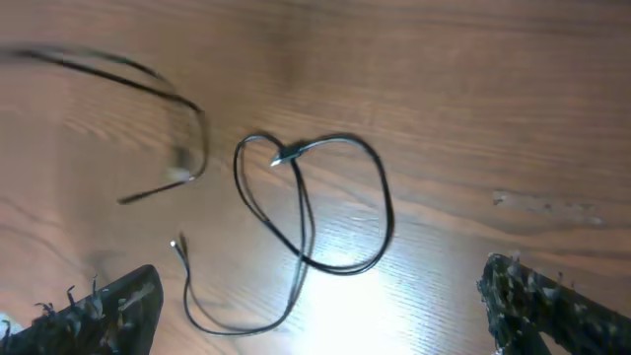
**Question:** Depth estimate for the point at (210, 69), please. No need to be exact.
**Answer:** 42 centimetres

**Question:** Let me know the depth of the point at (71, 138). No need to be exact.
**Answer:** 56 centimetres

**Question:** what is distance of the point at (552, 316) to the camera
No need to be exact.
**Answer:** 7 centimetres

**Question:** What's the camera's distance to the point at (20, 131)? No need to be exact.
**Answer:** 63 centimetres

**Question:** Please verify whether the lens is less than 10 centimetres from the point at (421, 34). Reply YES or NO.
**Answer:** NO

